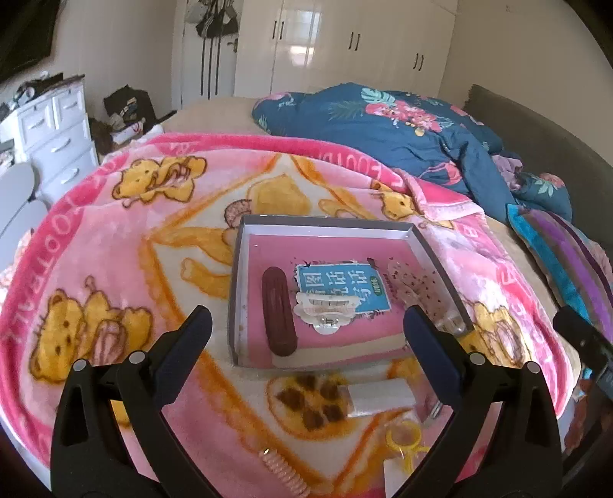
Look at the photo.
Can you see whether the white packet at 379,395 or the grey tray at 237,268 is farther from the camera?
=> Between the white packet at 379,395 and the grey tray at 237,268, the more distant from the lens is the grey tray.
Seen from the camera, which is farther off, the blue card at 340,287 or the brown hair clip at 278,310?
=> Seen from the camera, of the blue card at 340,287 and the brown hair clip at 278,310 the further one is the blue card.
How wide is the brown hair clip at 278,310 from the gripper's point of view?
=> The brown hair clip at 278,310 is approximately 1.3 in in width.
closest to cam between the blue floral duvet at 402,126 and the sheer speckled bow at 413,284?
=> Between the blue floral duvet at 402,126 and the sheer speckled bow at 413,284, the one closer to the camera is the sheer speckled bow.
